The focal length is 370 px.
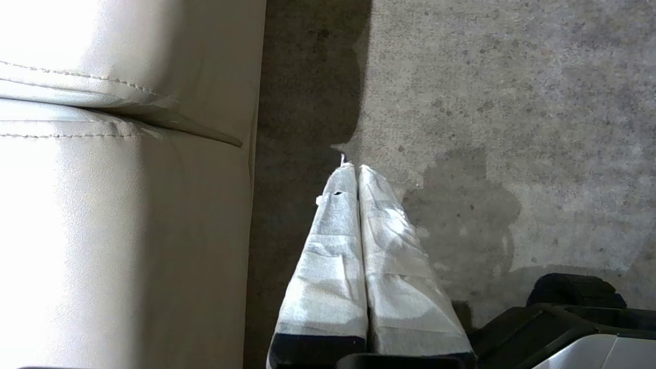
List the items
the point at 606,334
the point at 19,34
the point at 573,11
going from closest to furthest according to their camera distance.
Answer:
the point at 19,34, the point at 606,334, the point at 573,11

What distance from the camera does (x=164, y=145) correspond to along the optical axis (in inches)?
7.52

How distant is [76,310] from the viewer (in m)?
0.149

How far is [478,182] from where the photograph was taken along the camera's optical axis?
1.881ft

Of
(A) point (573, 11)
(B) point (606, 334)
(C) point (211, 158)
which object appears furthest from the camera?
(A) point (573, 11)

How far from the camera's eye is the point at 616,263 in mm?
573

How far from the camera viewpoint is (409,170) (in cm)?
57.5

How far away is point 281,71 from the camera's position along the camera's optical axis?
1.880ft

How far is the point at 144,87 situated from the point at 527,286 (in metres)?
0.600

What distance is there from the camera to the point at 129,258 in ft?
0.522

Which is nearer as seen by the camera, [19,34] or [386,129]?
[19,34]

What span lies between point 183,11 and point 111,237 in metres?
0.108

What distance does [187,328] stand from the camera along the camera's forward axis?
0.217m

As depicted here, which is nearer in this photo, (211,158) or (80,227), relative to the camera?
(80,227)

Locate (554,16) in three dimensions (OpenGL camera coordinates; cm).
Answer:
(33.6, 25.0, -56.4)

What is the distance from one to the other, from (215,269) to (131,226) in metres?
0.119

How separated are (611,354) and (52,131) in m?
0.435

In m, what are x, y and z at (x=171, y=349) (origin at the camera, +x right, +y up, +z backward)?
(-0.084, -0.088, -0.193)

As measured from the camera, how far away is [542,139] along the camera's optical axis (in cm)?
56.9

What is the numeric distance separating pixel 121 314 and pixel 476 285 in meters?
0.538

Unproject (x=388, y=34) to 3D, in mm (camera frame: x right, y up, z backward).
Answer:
(90, 226, -570)

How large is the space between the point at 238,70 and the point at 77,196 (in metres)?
0.180
